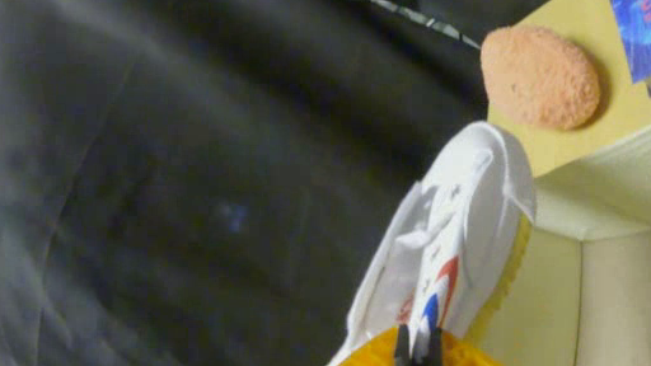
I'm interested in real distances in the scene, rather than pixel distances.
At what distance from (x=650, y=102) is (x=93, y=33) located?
876 mm

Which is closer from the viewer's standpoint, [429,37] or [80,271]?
[80,271]

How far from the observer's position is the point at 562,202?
28.5 cm

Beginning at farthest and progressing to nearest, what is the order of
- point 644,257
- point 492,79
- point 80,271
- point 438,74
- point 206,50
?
point 438,74 > point 206,50 > point 80,271 > point 492,79 > point 644,257

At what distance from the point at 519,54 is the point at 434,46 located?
38.2cm

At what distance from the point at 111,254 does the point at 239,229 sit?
0.737 ft

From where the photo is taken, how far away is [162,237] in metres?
0.628

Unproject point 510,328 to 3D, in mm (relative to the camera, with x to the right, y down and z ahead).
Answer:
(150, 145, 309)

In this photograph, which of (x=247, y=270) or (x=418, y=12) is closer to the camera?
(x=247, y=270)

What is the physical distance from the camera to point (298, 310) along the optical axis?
64.4 cm

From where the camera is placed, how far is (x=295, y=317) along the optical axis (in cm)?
64.2

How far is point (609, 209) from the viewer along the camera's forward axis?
0.272 meters

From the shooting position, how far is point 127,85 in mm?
654

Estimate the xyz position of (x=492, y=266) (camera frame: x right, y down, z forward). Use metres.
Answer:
(0.060, 0.036, 0.140)

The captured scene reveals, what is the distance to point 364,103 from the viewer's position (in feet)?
2.442

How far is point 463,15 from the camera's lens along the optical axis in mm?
773

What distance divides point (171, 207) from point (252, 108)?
228 mm

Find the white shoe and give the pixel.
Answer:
(448, 238)
